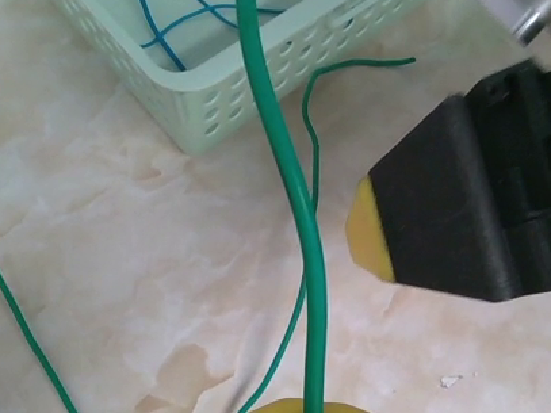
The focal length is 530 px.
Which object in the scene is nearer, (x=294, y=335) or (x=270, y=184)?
(x=294, y=335)

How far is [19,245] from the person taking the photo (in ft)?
0.873

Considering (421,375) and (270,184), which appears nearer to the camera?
(421,375)

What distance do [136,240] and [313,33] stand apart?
133 mm

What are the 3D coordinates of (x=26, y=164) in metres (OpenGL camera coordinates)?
(-0.128, 0.021, -0.283)

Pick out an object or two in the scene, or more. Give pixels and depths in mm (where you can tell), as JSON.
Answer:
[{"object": "dark green cable", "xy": [278, 150]}, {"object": "basket", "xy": [237, 96], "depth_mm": 261}]

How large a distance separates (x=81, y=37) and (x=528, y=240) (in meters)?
0.271

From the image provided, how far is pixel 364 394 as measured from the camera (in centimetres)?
24.7

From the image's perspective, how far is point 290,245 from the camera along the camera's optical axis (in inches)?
10.76

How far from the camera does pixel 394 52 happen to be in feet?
1.060

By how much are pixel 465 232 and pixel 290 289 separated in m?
0.133

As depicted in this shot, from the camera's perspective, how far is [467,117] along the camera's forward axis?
14.9 cm

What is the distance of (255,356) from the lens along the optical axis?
0.251 metres

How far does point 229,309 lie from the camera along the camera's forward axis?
26.0cm

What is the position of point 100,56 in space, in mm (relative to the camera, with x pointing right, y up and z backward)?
(-97, 84, -309)

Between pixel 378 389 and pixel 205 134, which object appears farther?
pixel 205 134

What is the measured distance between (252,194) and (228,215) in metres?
0.018

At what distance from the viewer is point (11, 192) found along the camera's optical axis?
0.277m
